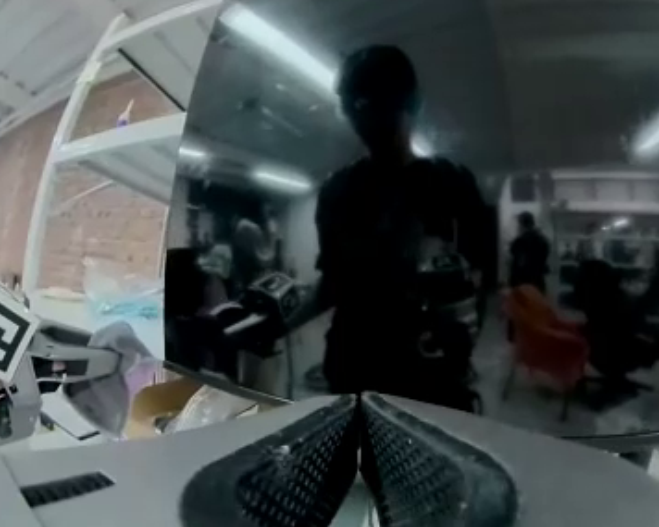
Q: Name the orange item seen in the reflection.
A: A chair
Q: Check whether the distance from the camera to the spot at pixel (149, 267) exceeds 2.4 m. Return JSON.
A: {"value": false}
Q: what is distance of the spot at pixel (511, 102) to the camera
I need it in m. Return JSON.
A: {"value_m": 0.20}
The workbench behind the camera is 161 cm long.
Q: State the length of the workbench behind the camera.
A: The workbench behind the camera is 161 cm long.
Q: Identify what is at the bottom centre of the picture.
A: It is a pair of black, textured gripper fingers.
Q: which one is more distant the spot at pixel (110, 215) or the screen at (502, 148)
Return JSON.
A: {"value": "spot at pixel (110, 215)"}
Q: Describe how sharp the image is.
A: Somewhat soft and blurry
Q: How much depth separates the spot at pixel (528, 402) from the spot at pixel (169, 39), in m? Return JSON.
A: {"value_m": 0.49}
